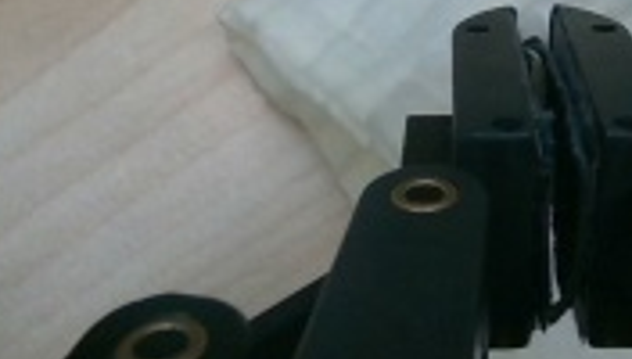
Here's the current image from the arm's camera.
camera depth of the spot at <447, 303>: 61 mm
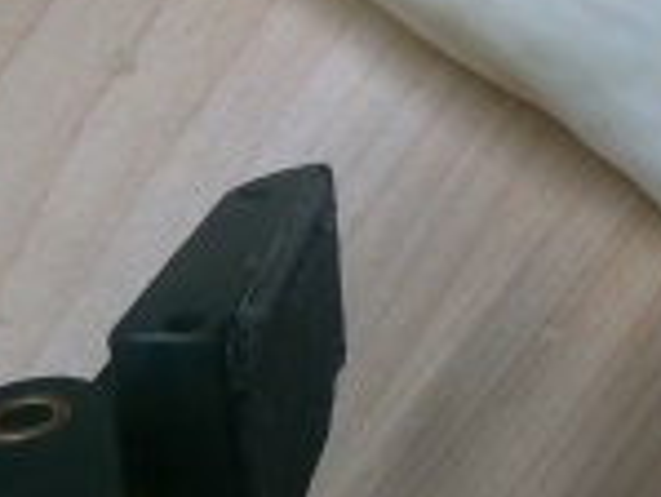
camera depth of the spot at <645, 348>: 124 mm
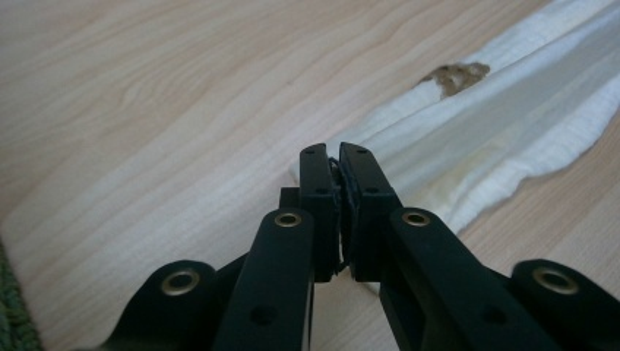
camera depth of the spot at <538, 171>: 163 mm
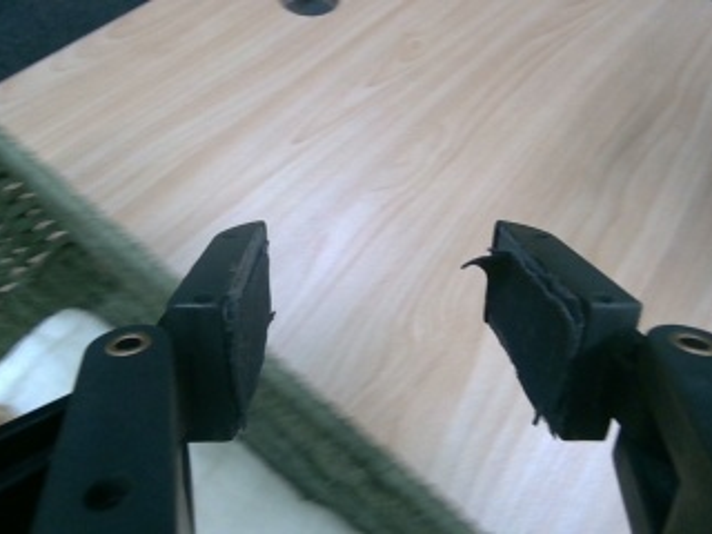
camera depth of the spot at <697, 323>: 277 mm
